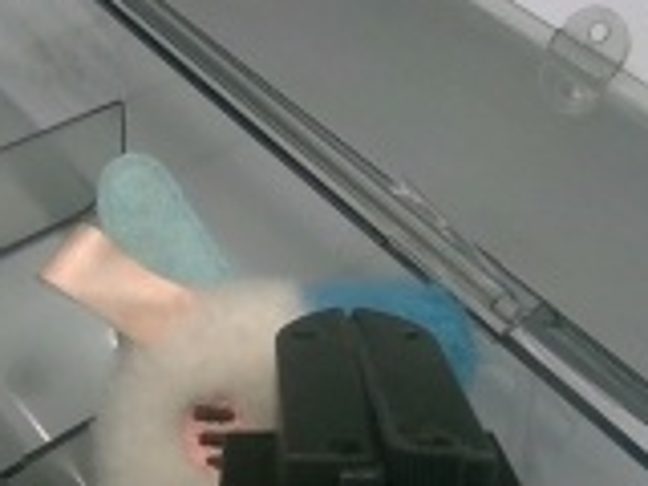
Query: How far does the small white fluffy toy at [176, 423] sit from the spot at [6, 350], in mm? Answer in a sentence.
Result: The Euclidean distance from the spot at [6, 350] to the small white fluffy toy at [176, 423] measures 74 mm.
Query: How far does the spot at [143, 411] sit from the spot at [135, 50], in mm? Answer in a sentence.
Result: The Euclidean distance from the spot at [135, 50] to the spot at [143, 411] measures 84 mm.
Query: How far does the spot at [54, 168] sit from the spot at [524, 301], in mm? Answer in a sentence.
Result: The Euclidean distance from the spot at [524, 301] to the spot at [54, 168] measures 94 mm.
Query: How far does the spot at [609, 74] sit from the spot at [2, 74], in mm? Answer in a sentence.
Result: The Euclidean distance from the spot at [2, 74] to the spot at [609, 74] measures 154 mm.
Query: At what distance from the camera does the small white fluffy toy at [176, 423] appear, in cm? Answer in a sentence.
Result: The depth of the small white fluffy toy at [176, 423] is 9.5 cm.
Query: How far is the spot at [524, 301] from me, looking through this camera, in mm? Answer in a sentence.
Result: The estimated depth of the spot at [524, 301] from the camera is 122 mm.
